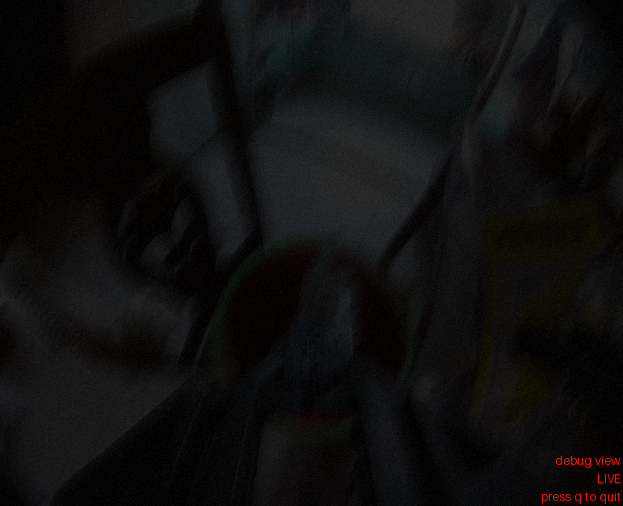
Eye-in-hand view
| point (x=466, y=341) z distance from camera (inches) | 7.5 |
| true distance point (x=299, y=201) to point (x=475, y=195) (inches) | 38.6 |
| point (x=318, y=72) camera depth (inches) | 83.1 |
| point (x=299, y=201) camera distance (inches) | 47.8 |
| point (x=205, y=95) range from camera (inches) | 43.8 |
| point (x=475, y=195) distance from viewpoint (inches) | 11.9 |
